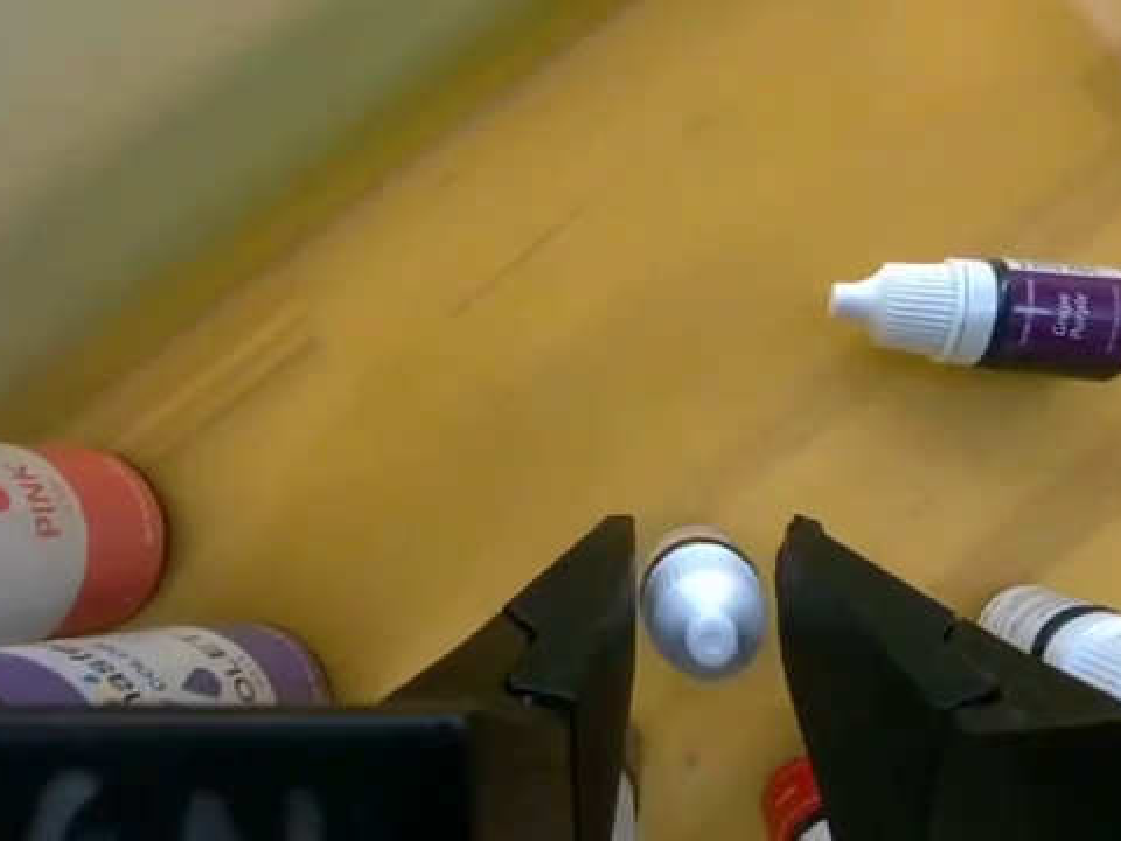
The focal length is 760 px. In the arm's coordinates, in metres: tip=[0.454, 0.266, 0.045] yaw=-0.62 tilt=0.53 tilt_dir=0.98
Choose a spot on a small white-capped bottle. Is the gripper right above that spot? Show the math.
Small white-capped bottle: at (704, 610)
Spot straight below the gripper: (720, 560)
Gap right in the image ≈ -0.003 m
Gap up in the image ≈ -0.007 m
Image right, in the arm's axes = (cos(yaw), sin(yaw)) = (cos(-0.62), sin(-0.62)) = (0.814, -0.581)
Image up, in the arm's axes = (-sin(yaw), cos(yaw)) = (0.581, 0.814)
Move = gap right × image right + gap up × image up = -0.003 × (0.814, -0.581) + (-0.007) × (0.581, 0.814) = (-0.007, -0.004) m
New position = tip + move = (0.454, 0.266) + (-0.007, -0.004) = (0.447, 0.262) m
Distance to move = √((-0.007)² + (-0.004)²) = 0.008 m
Lined up (within 0.02 m)? 0.008 < 0.02, so yes
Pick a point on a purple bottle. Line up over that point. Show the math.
Purple bottle: at (989, 314)
Spot straight below the gripper: (720, 560)
Gap right in the image ≈ 0.044 m
Gap up in the image ≈ 0.039 m
Image right, in the arm's axes = (cos(yaw), sin(yaw)) = (cos(-0.62), sin(-0.62)) = (0.814, -0.581)
Image up, in the arm's axes = (-sin(yaw), cos(yaw)) = (0.581, 0.814)
Move = gap right × image right + gap up × image up = 0.044 × (0.814, -0.581) + 0.039 × (0.581, 0.814) = (0.058, 0.006) m
New position = tip + move = (0.454, 0.266) + (0.058, 0.006) = (0.512, 0.272) m
Distance to move = √(0.058² + 0.006²) = 0.058 m
Lined up already (within 0.02 m)? 0.058 ≥ 0.02, so no
